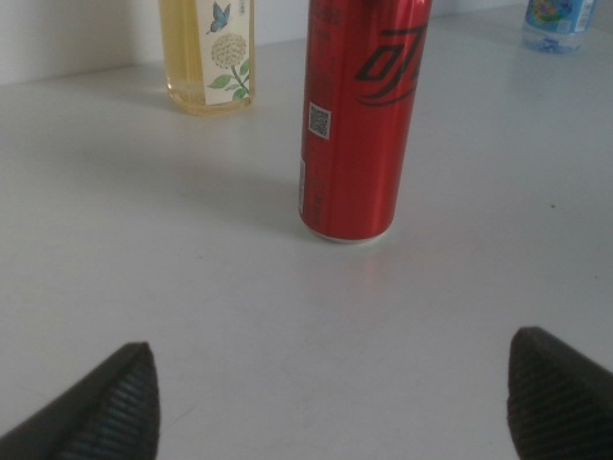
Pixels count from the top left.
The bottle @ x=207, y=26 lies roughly 348 millimeters from the fingertips.
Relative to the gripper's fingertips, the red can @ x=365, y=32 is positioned 18 millimeters right, 62 millimeters up and 164 millimeters forward.
